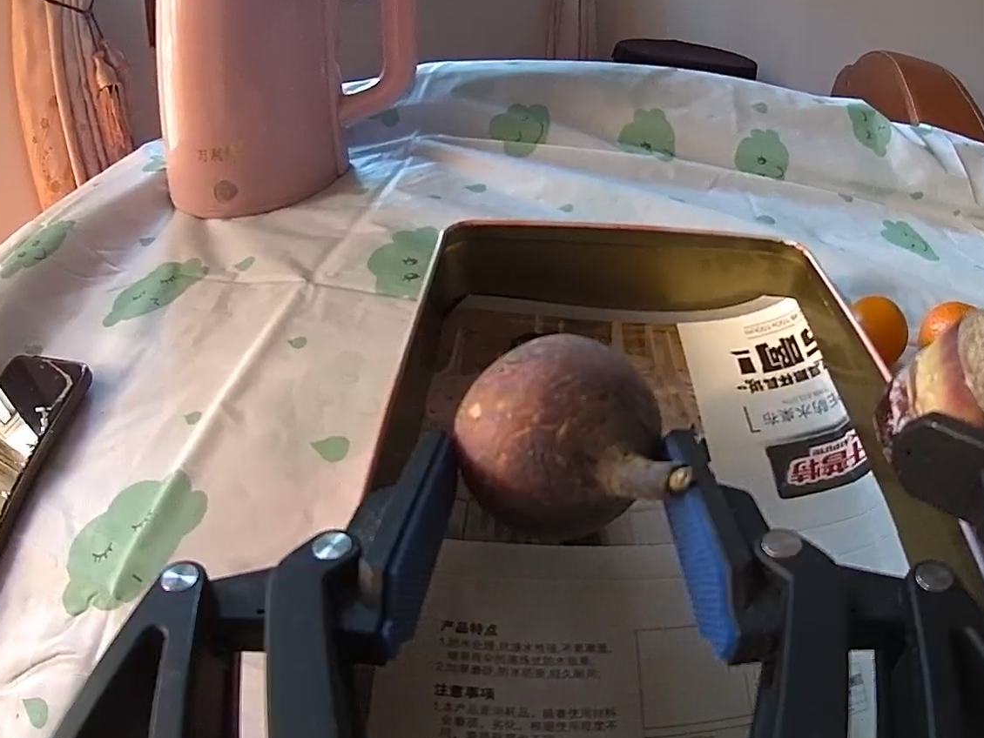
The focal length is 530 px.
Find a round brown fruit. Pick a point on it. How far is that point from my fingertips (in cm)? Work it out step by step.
Where the fingertips would meet: at (556, 447), depth ≈ 13.1 cm
Round brown fruit: at (555, 445), depth ≈ 10.5 cm
Forward = object depth − fingertip depth = 10.5 − 13.1 = -2.6 cm
Right of the fingertips ≈ 0.0 cm
Down from the fingertips ≈ -0.7 cm
Total distance = √(forward² + right² + down²) = √((-2.6)² + 0.0² + (-0.7)²) = 2.7 cm
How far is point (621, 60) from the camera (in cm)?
194.9
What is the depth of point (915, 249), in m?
0.32
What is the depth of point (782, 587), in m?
0.07
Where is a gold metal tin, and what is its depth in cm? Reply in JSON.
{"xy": [624, 240], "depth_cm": 20.2}
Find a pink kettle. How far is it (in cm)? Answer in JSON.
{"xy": [267, 53], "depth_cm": 26.5}
